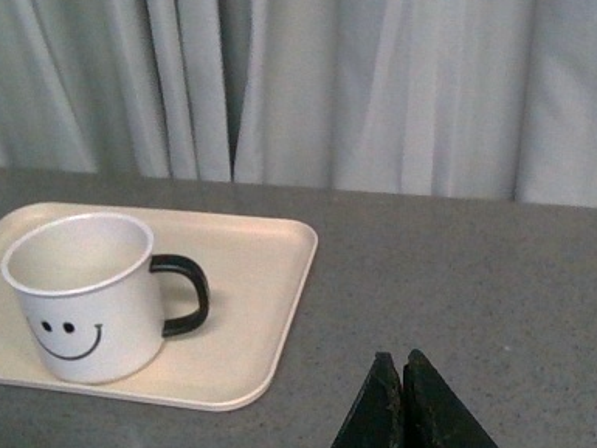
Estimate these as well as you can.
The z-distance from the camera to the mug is 456 mm.
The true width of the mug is 105 mm.
